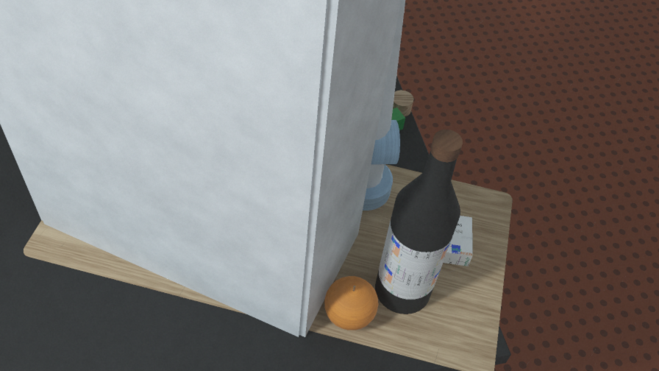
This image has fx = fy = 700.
How far is the point at x=155, y=252 from where the picture was taken?
Answer:
89.4 cm
What distance is the bottle @ x=421, y=230 from the camera at?
Answer:
78.2 cm
how far is it the bottle @ x=421, y=230 to the cylinder @ x=403, y=101
Answer:
40.5 cm
Compared with the cylinder @ x=403, y=101, is the point at x=69, y=235 farther from the camera?
Answer:
No
Camera-to-point at x=104, y=196 range?
Answer:
84.1 cm
I wonder if the point at x=555, y=32 is further away from the camera than the point at x=139, y=266.
Answer:
Yes
How far from the camera would you say the point at x=24, y=319 is?
Answer:
88.4 cm
